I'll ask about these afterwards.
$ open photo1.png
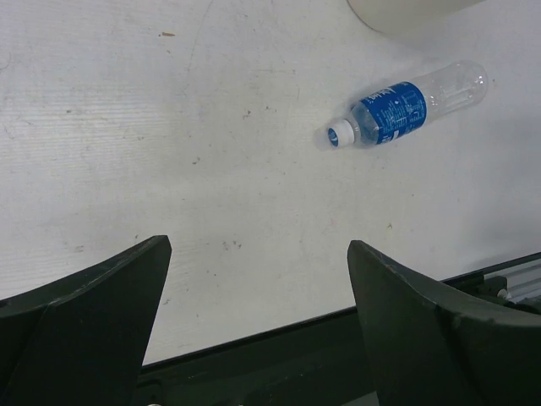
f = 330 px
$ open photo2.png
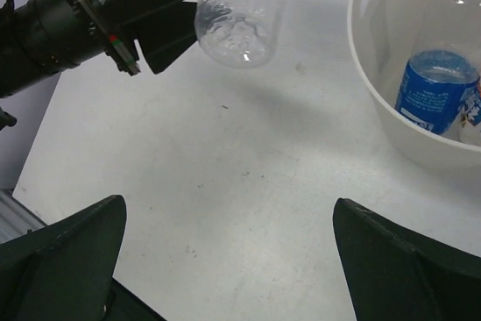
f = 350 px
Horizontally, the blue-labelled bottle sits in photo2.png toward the right.
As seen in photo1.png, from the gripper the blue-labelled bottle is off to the right.
